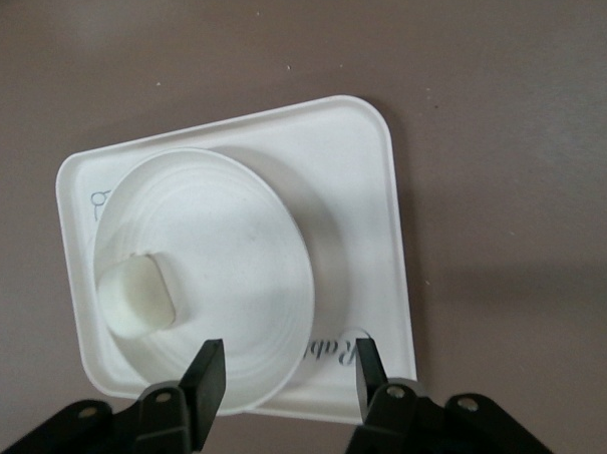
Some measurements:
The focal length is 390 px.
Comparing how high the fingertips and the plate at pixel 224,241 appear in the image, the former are lower.
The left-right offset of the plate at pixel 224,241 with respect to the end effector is 57 mm left.
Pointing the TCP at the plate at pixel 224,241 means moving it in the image up.
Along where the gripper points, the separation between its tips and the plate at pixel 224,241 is 139 mm.
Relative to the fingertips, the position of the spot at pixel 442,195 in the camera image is higher.
